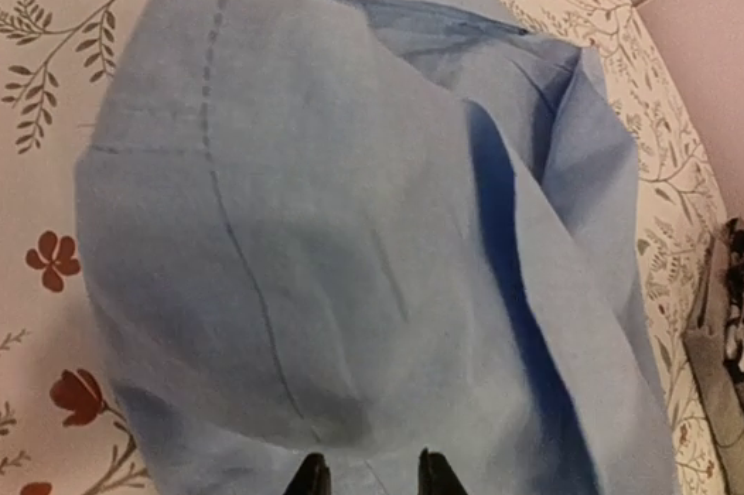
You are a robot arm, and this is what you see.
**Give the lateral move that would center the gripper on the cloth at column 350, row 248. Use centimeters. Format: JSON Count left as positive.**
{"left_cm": 0.4}

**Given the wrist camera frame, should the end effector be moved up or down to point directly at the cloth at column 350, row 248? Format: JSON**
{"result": "up"}

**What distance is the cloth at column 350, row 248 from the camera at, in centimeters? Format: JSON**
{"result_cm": 7.8}

